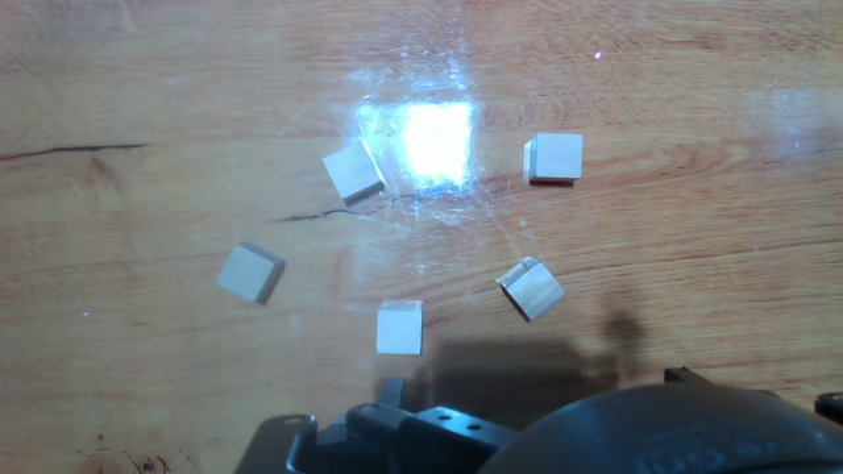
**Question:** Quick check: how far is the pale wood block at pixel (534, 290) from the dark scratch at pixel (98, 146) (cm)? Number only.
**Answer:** 32.4

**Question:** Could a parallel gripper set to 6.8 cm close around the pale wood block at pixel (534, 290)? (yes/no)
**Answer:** yes

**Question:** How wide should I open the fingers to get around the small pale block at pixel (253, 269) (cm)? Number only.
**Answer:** 3.5

